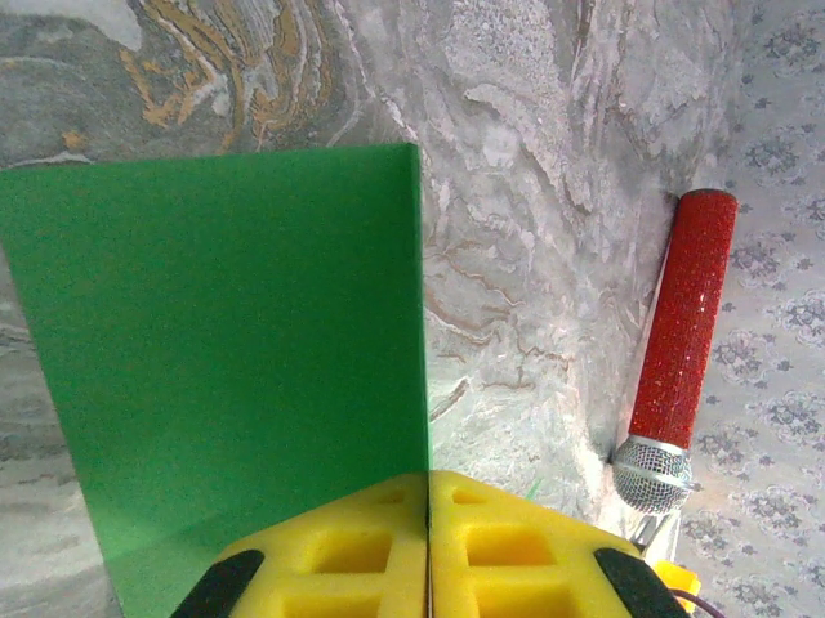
Depth reading at the red glittery cylinder?
13.4 in.
What side-to-side motion aligns the claw with the red glittery cylinder?
Right 6.7 in.
